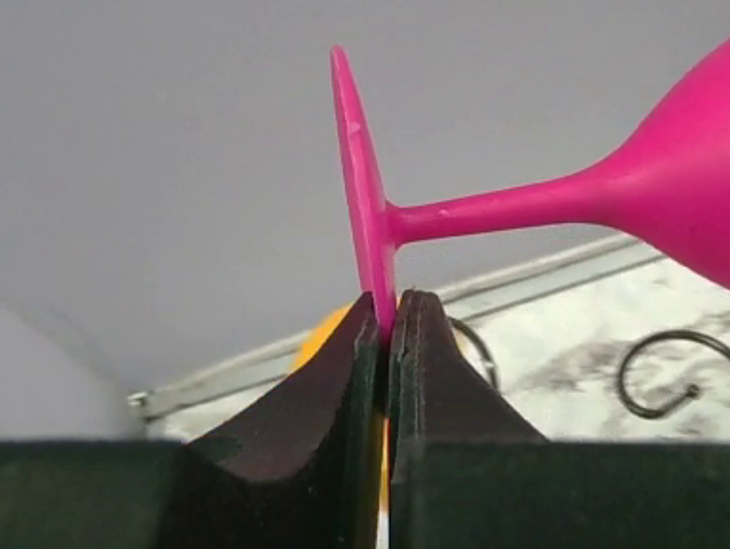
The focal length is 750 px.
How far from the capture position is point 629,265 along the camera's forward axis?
681 millimetres

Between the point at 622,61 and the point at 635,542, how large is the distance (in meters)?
0.562

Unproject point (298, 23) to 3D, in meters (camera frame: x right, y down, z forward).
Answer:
(-0.042, -0.159, 0.468)

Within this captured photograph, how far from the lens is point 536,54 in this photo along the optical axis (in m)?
0.517

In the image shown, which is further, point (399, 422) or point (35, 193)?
point (35, 193)

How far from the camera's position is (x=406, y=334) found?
11.7cm

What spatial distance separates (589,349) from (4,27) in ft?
1.646

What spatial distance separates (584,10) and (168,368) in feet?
1.687

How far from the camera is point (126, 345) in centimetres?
71.9

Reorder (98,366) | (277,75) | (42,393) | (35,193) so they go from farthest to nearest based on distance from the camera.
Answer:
1. (98,366)
2. (42,393)
3. (35,193)
4. (277,75)

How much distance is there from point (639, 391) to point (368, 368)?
1.855 feet

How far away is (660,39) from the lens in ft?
1.715

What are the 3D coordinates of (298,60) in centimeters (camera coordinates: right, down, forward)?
(-4.4, -14.2, 49.1)

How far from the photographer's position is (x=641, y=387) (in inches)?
24.28

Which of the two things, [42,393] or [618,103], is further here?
[42,393]

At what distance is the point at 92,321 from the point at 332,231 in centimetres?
22.7

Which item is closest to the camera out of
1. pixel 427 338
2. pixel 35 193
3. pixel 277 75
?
pixel 427 338

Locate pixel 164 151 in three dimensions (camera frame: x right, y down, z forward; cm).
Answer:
(-14.1, -8.8, 53.7)

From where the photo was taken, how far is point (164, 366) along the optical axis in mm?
757

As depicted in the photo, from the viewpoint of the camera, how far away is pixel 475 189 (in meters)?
0.626

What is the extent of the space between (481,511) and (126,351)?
0.734 metres

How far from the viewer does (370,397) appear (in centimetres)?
9.3

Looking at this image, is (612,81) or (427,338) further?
(612,81)
